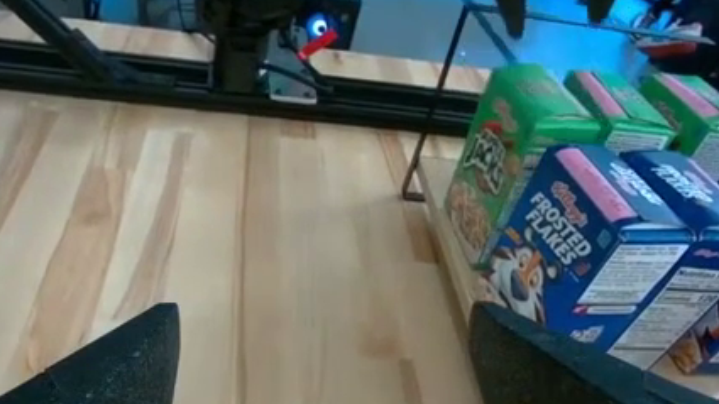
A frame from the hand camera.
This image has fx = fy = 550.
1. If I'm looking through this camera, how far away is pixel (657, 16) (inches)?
around 138.5 inches
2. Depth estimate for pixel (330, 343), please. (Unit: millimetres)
around 379 millimetres
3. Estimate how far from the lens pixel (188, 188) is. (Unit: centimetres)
around 47.1 centimetres
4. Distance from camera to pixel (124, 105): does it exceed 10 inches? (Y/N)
Y
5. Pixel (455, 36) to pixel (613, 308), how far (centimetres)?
around 23.8 centimetres
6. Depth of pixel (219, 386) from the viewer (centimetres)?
around 33.2 centimetres
